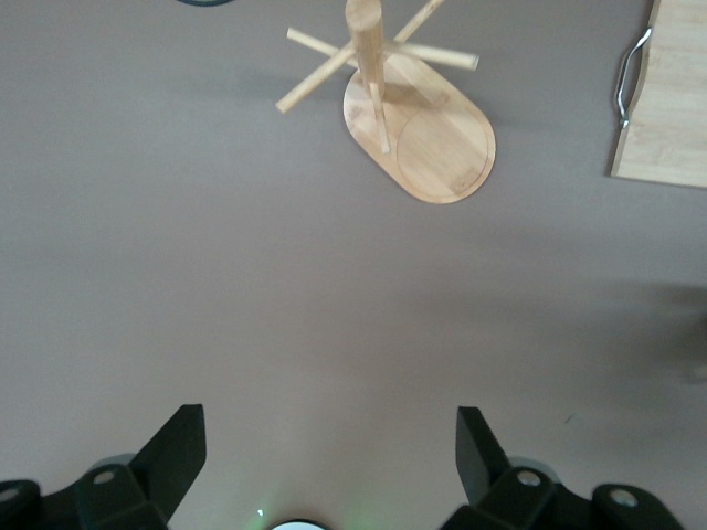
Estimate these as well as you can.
The point at <485, 299> — depth? Reply in plain English. It's about 61 centimetres away.
What distance is the point at <351, 435> from the camera at? Reply in plain English. I'd estimate 67 centimetres.
how about the point at <673, 81>, is it farther than 30 centimetres from the camera Yes.
the depth at the point at <309, 404>? Reply in plain English. Maybe 66 centimetres.
Range to the point at <626, 165>? Reply in plain English. 54 centimetres from the camera.
depth of the point at <550, 180>
Reply in plain English. That's 57 centimetres.
Depth estimate for the point at <624, 183>, please. Reply in plain English. Approximately 56 centimetres.
Can you measure the point at <351, 435> to the point at <485, 299>? Reply in plain English. Around 30 centimetres.
